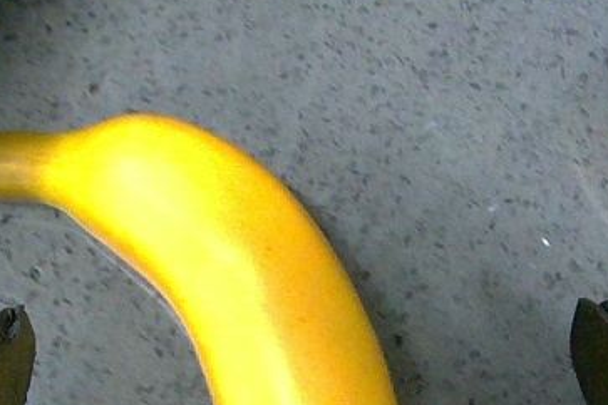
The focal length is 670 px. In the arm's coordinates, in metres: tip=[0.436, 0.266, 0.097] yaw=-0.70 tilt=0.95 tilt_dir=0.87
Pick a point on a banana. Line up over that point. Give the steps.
Banana: pixel (228, 283)
Going straight down, the gripper lands at: (268, 352)
Offset right in the picture ≈ -0.007 m
Offset up in the picture ≈ 0.013 m
Picture right, in the arm's axes = (cos(yaw), sin(yaw)) = (cos(-0.70), sin(-0.70)) = (0.765, -0.644)
Picture up, in the arm's axes = (-sin(yaw), cos(yaw)) = (0.644, 0.765)
Move = offset right × picture right + offset up × picture up = -0.007 × (0.765, -0.644) + 0.013 × (0.644, 0.765) = (0.003, 0.014) m
Goal = tip + move = (0.436, 0.266) + (0.003, 0.014) = (0.439, 0.280) m
Distance to move = √(0.003² + 0.014²) = 0.014 m
Lined up before the move (within 0.02 m)? 0.014 < 0.02, so yes
